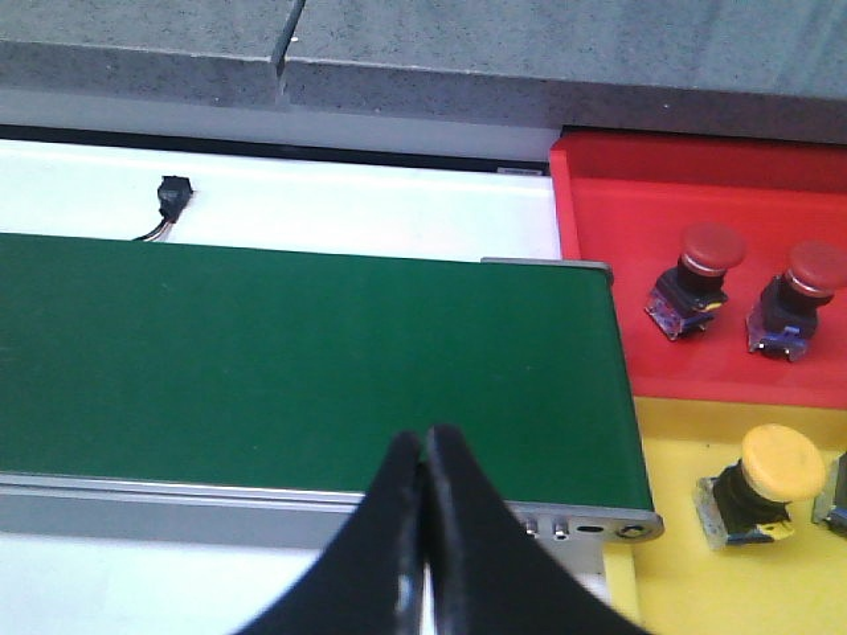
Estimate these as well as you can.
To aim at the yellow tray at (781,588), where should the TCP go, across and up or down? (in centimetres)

You'd go 18.2 cm right and 18.5 cm down.

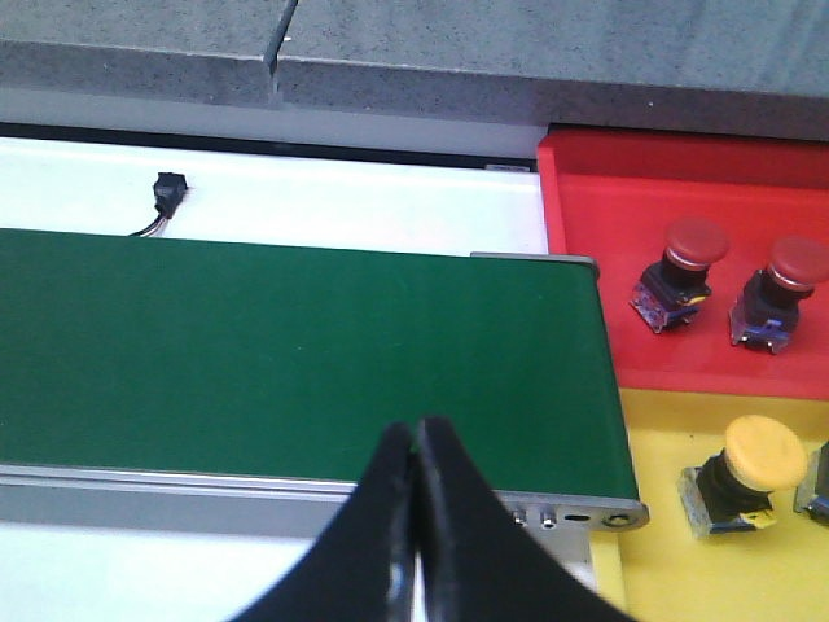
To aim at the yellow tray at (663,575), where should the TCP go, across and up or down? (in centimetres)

You'd go 12.9 cm right and 18.5 cm down.

